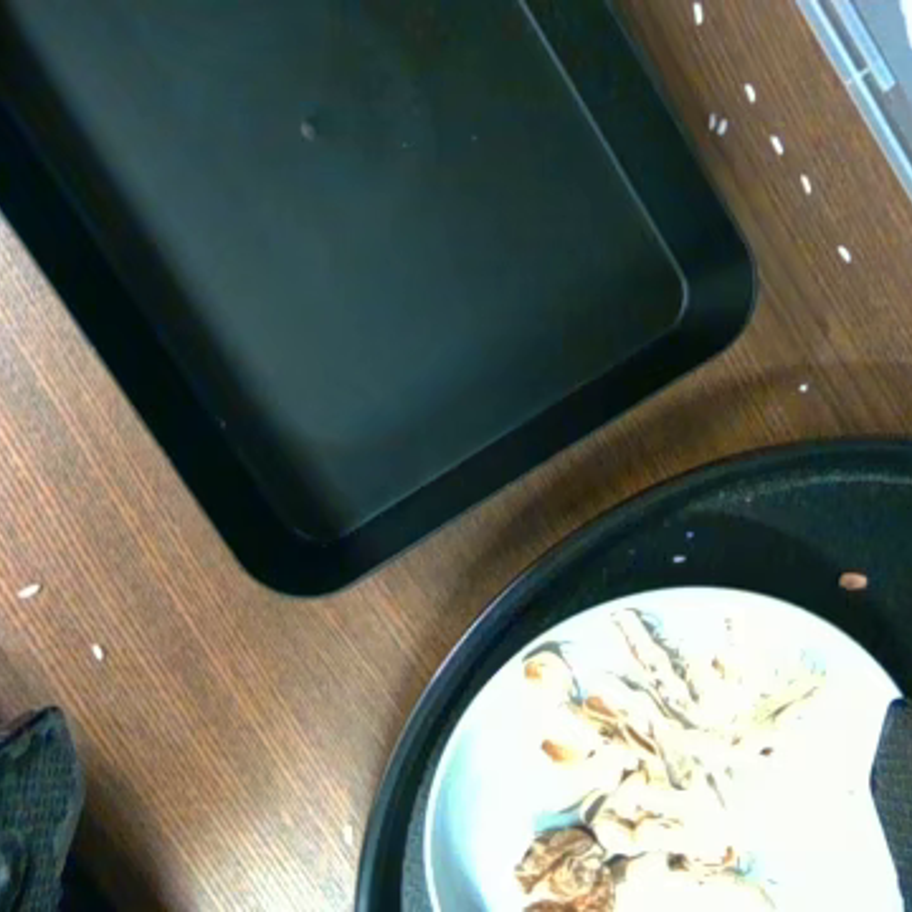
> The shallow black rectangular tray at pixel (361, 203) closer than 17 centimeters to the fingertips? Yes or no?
no
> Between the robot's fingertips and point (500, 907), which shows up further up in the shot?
The robot's fingertips are further up in the shot.
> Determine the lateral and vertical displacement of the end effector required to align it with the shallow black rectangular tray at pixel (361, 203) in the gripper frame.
It's 4.2 centimeters to the left and 2.6 centimeters up.
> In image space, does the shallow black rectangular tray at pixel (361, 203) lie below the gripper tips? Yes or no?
No.
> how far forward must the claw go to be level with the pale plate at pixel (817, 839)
Close to 14.7 centimeters.
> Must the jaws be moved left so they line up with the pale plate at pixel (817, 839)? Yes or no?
no
